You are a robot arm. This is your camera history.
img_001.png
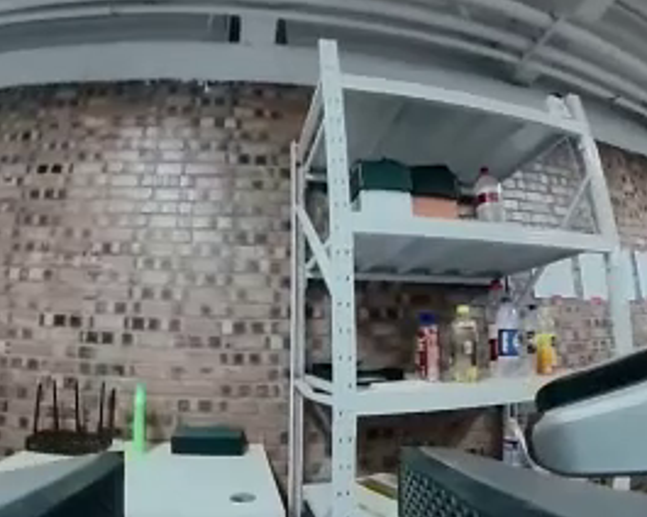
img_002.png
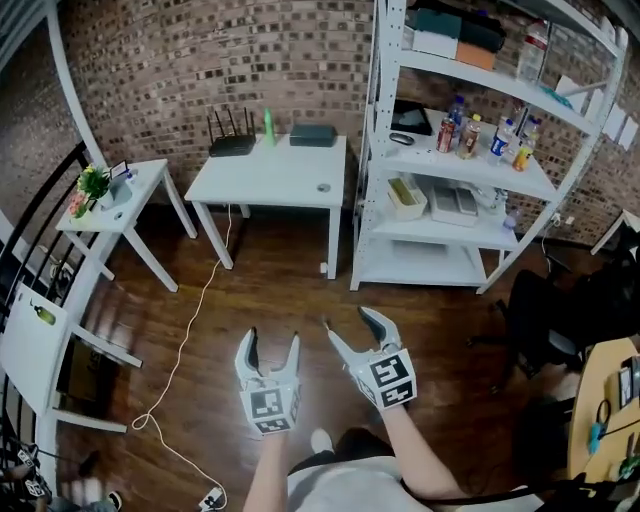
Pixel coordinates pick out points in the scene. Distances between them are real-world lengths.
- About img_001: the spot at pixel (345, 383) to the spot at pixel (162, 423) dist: 0.84 m
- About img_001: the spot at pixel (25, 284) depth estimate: 1.18 m
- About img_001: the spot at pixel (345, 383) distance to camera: 0.77 m
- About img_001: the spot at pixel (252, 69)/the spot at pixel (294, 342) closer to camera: The spot at pixel (294, 342)
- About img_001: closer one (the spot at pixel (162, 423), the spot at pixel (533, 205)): The spot at pixel (162, 423)
